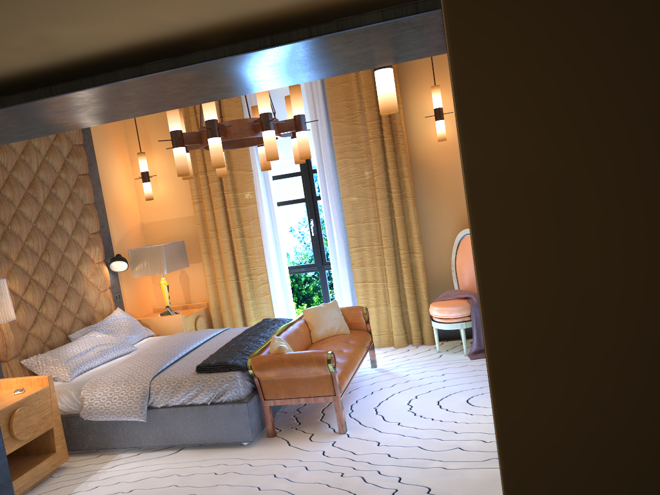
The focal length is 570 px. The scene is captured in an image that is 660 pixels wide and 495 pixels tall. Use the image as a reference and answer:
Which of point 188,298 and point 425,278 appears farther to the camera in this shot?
point 188,298

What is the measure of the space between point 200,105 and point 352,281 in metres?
2.59

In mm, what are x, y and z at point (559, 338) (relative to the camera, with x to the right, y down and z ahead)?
(465, 159, 1157)

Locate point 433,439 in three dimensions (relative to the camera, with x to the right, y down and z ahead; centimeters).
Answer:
(66, 116, 367)

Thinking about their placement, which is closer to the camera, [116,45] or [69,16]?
[69,16]

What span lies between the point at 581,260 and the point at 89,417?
3.90 metres

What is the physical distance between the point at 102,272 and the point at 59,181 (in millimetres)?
978

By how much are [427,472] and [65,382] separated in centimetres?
290

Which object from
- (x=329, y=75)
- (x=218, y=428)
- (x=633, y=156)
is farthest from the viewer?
(x=218, y=428)

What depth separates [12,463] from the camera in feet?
13.0

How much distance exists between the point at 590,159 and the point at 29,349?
15.6ft

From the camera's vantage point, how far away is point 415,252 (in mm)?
5822

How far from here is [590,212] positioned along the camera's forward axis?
111cm

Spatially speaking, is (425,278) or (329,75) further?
(425,278)

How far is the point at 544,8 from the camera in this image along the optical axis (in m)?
1.08

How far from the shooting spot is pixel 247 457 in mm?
3834

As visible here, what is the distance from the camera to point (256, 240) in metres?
6.22

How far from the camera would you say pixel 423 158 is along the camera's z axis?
586 centimetres

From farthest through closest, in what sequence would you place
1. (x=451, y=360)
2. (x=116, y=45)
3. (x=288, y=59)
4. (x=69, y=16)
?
(x=451, y=360)
(x=288, y=59)
(x=116, y=45)
(x=69, y=16)

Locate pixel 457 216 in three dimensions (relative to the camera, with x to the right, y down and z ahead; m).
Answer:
(1.31, -0.44, 5.86)

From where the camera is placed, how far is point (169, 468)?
383 centimetres

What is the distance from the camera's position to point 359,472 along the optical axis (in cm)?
338

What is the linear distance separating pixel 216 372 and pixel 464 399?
1839 mm
